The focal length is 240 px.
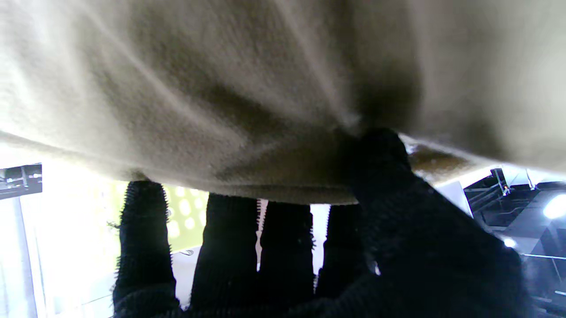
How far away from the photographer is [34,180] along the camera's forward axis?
15.58 inches

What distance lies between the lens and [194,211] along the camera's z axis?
0.27 meters

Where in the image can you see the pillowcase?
(248, 88)

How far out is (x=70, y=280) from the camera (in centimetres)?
39.0

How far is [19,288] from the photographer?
1.194 ft

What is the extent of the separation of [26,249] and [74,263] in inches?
2.82

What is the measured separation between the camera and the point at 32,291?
369 millimetres

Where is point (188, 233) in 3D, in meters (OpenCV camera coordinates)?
(-0.091, 0.075, 0.251)

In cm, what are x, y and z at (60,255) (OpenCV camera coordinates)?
(-35.9, 15.6, 39.6)

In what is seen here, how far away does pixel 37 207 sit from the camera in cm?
39.6

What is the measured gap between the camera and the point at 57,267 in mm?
390

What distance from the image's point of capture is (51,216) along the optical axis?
15.85 inches

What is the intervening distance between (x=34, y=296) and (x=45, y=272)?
0.04 metres
